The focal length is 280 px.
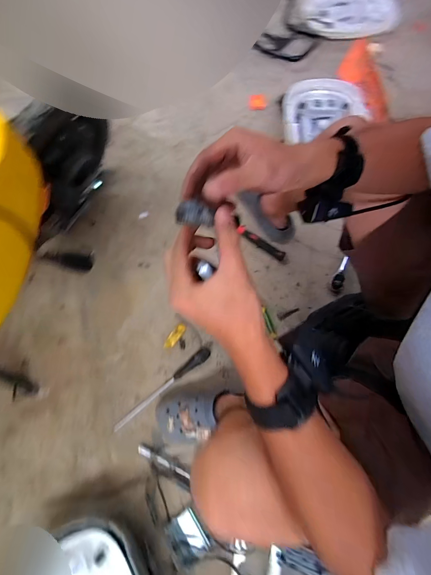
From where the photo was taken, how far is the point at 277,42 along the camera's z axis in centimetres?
99.3

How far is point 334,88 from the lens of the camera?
0.827m

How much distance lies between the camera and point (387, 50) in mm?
946

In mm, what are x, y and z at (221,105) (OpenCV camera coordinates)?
(20, -637, 899)

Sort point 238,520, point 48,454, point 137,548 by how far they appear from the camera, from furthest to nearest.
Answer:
point 48,454, point 137,548, point 238,520

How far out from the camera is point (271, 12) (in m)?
1.006

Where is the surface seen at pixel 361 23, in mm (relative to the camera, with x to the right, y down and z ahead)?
(593, -1078, 1019)

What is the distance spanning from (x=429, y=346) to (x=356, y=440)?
0.459 ft

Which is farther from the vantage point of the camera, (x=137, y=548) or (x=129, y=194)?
(x=129, y=194)

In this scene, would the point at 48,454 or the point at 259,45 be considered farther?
the point at 259,45

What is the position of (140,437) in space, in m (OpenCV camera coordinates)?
(-0.186, 0.360, 0.722)

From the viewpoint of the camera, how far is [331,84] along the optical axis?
2.706 ft

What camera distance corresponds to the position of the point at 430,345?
0.311 m

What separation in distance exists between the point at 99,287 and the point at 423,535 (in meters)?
0.753

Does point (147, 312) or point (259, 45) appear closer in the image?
point (147, 312)

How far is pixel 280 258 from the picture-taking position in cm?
80.0

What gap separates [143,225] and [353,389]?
681mm

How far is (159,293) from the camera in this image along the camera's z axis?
79.4cm

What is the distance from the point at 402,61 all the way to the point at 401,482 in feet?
4.327

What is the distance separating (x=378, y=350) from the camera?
0.465 m

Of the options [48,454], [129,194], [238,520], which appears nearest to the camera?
[238,520]

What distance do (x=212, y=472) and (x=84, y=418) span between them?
0.544m

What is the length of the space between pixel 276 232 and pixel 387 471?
0.587 m
